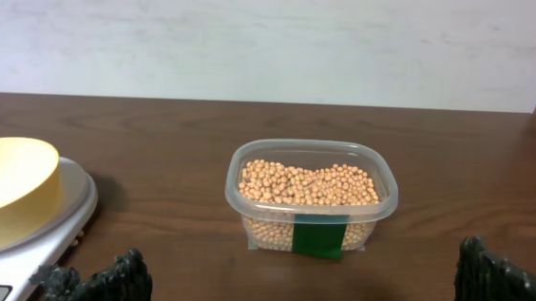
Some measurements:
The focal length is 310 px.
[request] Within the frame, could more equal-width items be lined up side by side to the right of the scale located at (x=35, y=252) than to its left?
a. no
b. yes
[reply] b
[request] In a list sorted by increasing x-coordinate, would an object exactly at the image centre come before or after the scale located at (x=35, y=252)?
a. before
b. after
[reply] b
